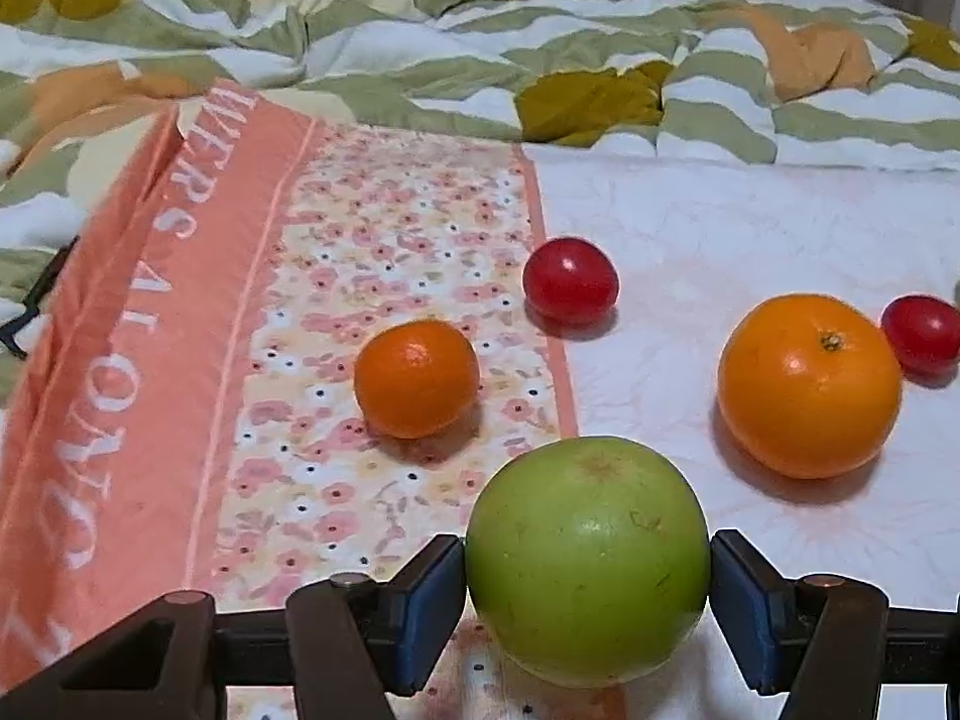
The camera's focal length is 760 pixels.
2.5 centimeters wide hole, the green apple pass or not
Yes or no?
no
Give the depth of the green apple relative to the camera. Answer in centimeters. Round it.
approx. 13 centimeters
